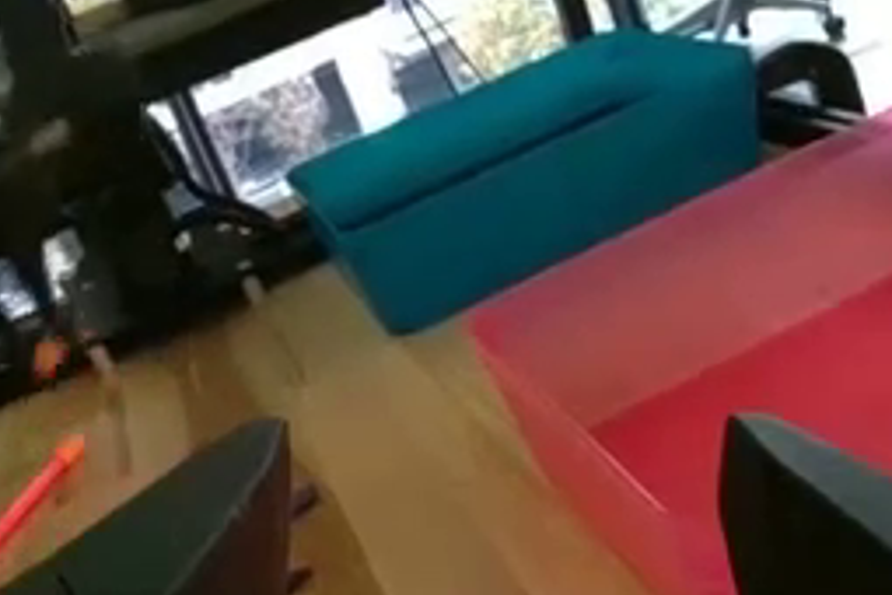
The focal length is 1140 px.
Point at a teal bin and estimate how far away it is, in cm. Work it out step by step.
Position in the image: (550, 159)
Endpoints: (337, 260), (749, 59)
Size in the image = sqrt((749 - 337)**2 + (260 - 59)**2) = 458 px
True size ~ 25.5 cm
Distance = focal length * true size / size in the image = 1140 * 25.5 / 458 = 63.5 cm
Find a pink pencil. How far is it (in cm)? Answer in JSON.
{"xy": [61, 463], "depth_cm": 60.4}
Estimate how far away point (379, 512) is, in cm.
46.1
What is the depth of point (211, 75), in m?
1.092
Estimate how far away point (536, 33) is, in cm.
323.3
